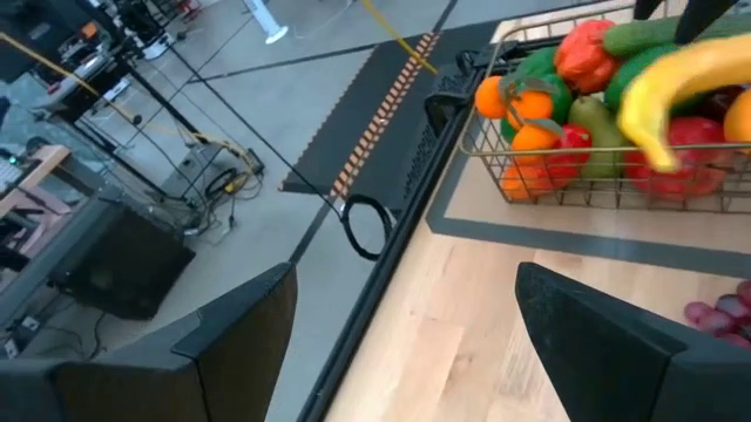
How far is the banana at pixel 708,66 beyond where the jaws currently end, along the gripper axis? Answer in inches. Looks like 8.9 in.
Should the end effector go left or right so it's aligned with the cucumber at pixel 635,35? Right, judging by the image.
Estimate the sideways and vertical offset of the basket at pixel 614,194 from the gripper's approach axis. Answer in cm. In the end effector's frame, pointing the fingers straight at the basket at pixel 614,194 calls for a shift of 24.7 cm to the right and 6.4 cm down.
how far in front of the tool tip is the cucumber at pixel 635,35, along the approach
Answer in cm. Close to 30.0 cm.
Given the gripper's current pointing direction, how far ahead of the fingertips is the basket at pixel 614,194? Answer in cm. 30.1 cm forward.
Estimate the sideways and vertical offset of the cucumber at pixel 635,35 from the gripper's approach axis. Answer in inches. Shift 9.2 in to the right and 3.7 in up.
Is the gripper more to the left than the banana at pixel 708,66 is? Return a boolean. true
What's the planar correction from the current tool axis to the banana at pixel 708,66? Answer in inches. The in-plane displacement from the gripper axis to the banana at pixel 708,66 amounts to 9.9 in to the right and 2.5 in up.
